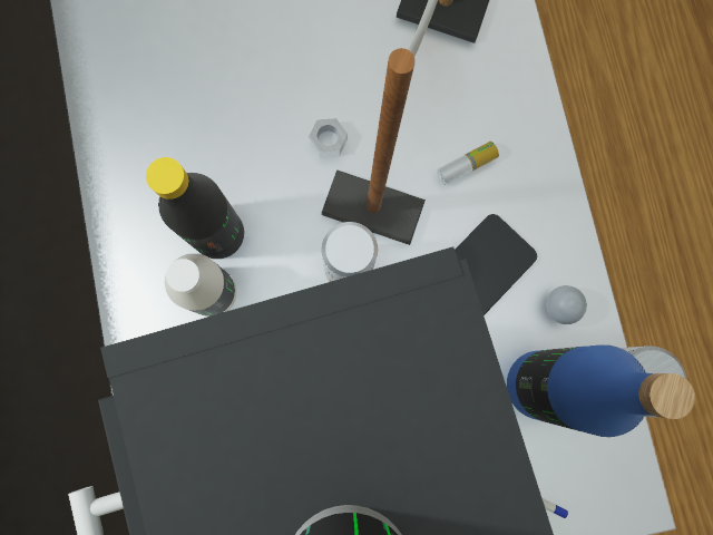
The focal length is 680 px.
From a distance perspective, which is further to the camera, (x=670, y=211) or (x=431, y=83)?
(x=670, y=211)

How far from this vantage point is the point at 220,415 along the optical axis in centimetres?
27.6

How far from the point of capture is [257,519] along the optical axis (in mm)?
270

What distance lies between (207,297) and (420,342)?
1.317ft

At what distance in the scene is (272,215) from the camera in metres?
0.768

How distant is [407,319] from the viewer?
0.930ft

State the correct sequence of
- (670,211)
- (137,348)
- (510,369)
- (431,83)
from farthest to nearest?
1. (670,211)
2. (431,83)
3. (510,369)
4. (137,348)

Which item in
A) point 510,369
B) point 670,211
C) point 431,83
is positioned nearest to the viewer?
point 510,369

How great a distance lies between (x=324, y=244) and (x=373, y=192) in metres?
0.082

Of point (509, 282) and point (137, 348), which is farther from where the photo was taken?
point (509, 282)

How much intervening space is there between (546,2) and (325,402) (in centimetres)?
182.2

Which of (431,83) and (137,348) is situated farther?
(431,83)

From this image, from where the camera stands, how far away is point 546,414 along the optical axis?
627 mm

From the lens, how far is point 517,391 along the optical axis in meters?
0.701

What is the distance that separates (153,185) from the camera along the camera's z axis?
21.03 inches

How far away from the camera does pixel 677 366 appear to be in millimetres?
631

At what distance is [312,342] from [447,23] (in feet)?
2.011

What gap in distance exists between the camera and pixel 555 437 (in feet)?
2.423

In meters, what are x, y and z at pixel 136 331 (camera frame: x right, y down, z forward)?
(-0.243, 0.071, 0.746)

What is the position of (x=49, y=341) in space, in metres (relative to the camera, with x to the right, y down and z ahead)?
(-0.418, 0.101, 0.919)

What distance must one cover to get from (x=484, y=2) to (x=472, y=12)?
0.019m

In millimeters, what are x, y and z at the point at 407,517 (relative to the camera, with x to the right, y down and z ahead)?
(20, 101, 272)

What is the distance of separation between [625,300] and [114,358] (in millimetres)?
1645
